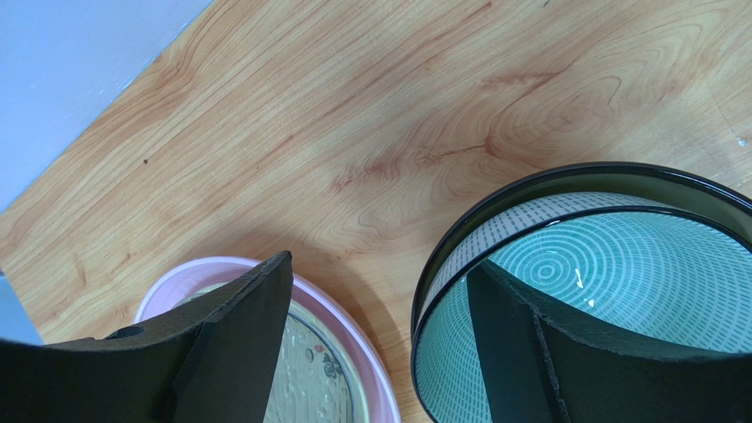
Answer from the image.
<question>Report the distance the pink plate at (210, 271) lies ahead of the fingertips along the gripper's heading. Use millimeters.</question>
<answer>38 mm</answer>
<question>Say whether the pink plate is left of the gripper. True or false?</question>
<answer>true</answer>
